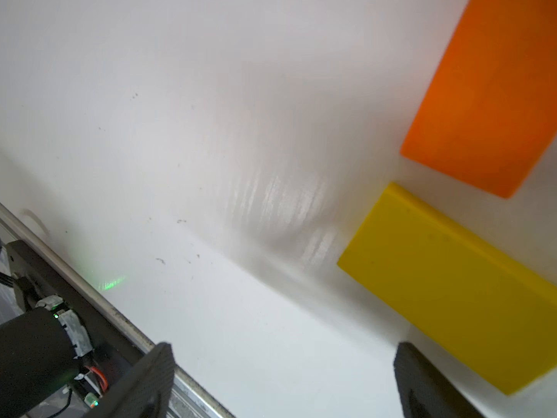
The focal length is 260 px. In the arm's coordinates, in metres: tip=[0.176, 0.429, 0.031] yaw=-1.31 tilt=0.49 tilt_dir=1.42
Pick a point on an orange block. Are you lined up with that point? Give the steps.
Orange block: at (520, 87)
Going straight down, the gripper lands at: (301, 325)
Error right in the picture ~ 0.054 m
Error up in the picture ~ 0.085 m
Picture right, in the arm's axes = (cos(yaw), sin(yaw)) = (cos(-1.31), sin(-1.31)) = (0.258, -0.966)
Picture up, in the arm's axes = (-sin(yaw), cos(yaw)) = (0.966, 0.258)
Move = error right * picture right + error up * picture up = 0.054 * (0.258, -0.966) + 0.085 * (0.966, 0.258) = (0.096, -0.030) m
Goal = tip + move = (0.176, 0.429) + (0.096, -0.030) = (0.272, 0.399) m
Distance to move = sqrt(0.096**2 + (-0.030)**2) = 0.101 m
Lined up (within 0.02 m)? 0.101 >= 0.02, so no
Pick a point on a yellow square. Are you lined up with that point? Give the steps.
Yellow square: at (468, 291)
Going straight down, the gripper lands at: (301, 325)
Error right in the picture ~ 0.052 m
Error up in the picture ~ 0.037 m
Picture right, in the arm's axes = (cos(yaw), sin(yaw)) = (cos(-1.31), sin(-1.31)) = (0.258, -0.966)
Picture up, in the arm's axes = (-sin(yaw), cos(yaw)) = (0.966, 0.258)
Move = error right * picture right + error up * picture up = 0.052 * (0.258, -0.966) + 0.037 * (0.966, 0.258) = (0.049, -0.041) m
Goal = tip + move = (0.176, 0.429) + (0.049, -0.041) = (0.225, 0.388) m
Distance to move = sqrt(0.049**2 + (-0.041)**2) = 0.064 m
Lined up (within 0.02 m)? 0.064 >= 0.02, so no
